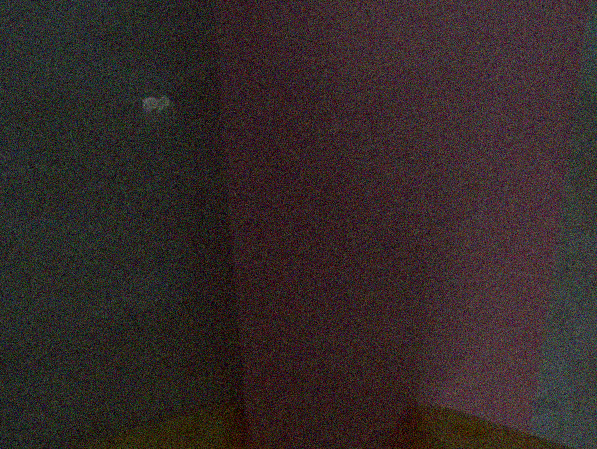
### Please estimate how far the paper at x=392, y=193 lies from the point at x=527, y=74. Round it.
about 4 cm

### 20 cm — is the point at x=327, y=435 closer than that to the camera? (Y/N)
Y

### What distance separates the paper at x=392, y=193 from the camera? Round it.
about 8 cm

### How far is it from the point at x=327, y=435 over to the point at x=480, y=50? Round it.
about 7 cm

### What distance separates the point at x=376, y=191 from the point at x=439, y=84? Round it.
about 2 cm

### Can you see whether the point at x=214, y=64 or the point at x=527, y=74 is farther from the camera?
the point at x=527, y=74

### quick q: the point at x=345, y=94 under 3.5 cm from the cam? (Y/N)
N

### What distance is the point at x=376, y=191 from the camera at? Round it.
about 8 cm

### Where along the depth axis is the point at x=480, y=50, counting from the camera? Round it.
about 9 cm

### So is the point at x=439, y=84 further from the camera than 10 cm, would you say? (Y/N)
N

